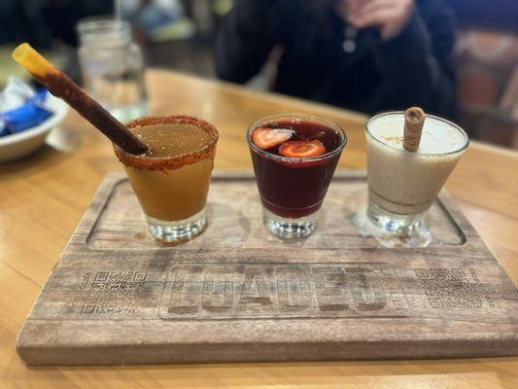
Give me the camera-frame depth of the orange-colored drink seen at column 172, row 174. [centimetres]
46.0 centimetres
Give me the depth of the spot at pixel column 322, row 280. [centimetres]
45.4 centimetres
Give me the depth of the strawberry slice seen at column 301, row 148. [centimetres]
47.9 centimetres
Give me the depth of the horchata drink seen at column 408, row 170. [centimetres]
47.7 centimetres
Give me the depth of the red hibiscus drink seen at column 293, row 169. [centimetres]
46.2 centimetres
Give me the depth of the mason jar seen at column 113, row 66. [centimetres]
73.1 centimetres
